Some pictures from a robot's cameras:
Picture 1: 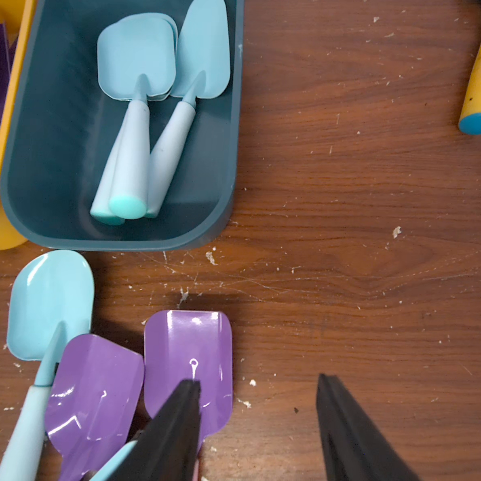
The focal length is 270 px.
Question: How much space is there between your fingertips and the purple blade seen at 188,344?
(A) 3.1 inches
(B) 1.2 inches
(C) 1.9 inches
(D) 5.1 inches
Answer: D

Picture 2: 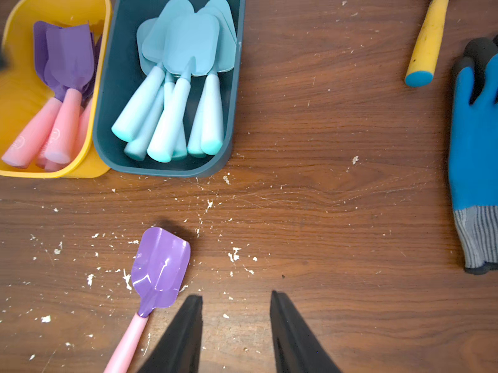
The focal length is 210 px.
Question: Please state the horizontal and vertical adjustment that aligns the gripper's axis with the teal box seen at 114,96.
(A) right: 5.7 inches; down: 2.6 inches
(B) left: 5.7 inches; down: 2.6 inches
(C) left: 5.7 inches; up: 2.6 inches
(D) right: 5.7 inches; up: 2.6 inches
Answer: C

